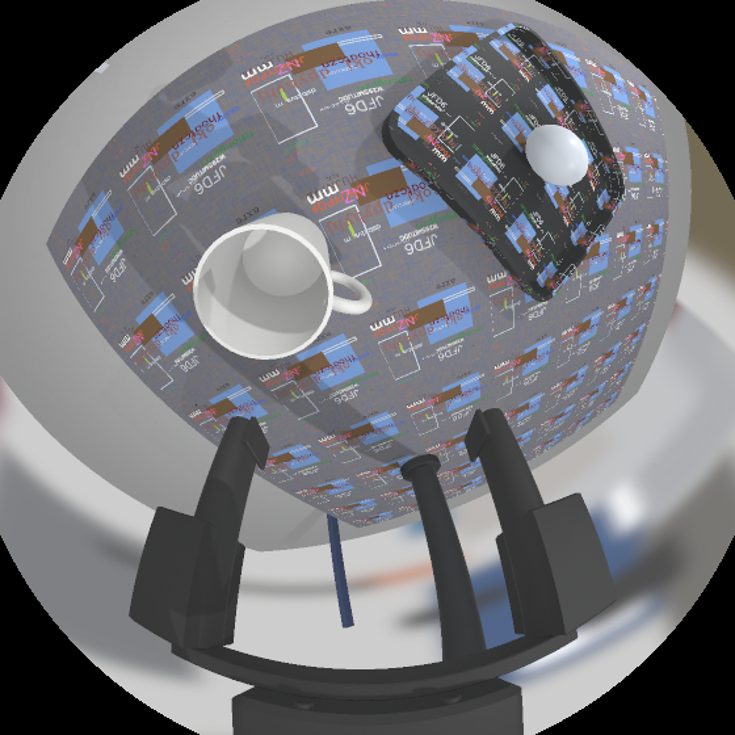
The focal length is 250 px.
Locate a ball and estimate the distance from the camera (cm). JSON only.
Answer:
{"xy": [551, 160], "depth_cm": 13.4}

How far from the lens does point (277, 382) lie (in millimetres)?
317

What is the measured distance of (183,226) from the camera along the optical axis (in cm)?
17.5

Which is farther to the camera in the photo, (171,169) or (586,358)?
(586,358)

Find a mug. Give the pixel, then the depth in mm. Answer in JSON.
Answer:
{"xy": [271, 288], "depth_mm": 236}

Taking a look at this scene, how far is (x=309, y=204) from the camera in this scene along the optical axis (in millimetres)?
195

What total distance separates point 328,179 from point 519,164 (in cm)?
21.3

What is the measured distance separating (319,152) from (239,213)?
0.093m

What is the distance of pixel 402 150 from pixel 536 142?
14.4cm

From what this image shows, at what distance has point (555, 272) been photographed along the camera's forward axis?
0.876ft

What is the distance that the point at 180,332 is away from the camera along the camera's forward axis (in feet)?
0.800

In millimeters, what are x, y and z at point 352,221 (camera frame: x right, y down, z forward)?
(-14, -140, 212)

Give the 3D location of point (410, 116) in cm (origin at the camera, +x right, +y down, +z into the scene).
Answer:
(3.9, -23.2, 14.7)

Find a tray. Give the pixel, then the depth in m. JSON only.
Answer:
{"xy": [499, 159], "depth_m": 0.177}

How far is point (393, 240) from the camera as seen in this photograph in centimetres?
23.1

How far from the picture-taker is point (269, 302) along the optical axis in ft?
0.739

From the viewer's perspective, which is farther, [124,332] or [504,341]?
[504,341]

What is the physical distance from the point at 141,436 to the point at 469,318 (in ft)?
8.063

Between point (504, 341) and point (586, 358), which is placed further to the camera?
point (586, 358)

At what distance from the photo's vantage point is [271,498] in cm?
231.5
